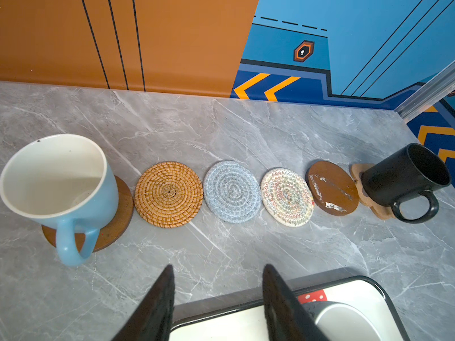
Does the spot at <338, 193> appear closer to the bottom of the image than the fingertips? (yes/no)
No.
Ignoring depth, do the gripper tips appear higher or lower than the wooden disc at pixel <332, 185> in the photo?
Lower.
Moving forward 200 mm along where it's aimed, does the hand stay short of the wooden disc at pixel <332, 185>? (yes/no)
Yes.
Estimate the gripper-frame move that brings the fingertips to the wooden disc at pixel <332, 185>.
Right by 228 mm, down by 113 mm, forward by 261 mm.
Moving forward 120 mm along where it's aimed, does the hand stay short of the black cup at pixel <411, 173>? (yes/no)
Yes.
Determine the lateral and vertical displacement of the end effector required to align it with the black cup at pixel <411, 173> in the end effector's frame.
Right by 328 mm, down by 66 mm.
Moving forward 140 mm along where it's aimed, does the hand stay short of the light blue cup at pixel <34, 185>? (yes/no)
No.
